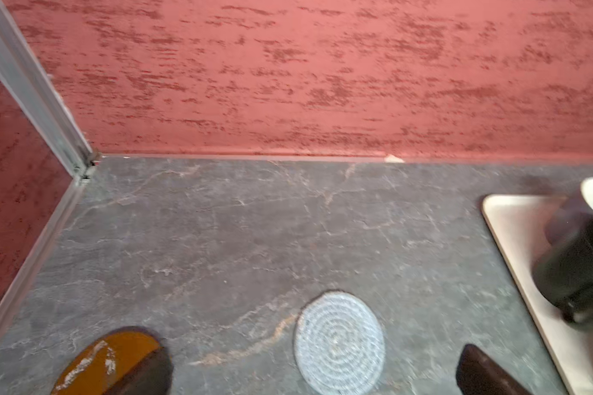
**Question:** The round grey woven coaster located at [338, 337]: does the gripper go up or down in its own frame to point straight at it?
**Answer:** down

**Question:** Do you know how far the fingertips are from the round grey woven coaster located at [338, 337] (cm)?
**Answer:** 27.3

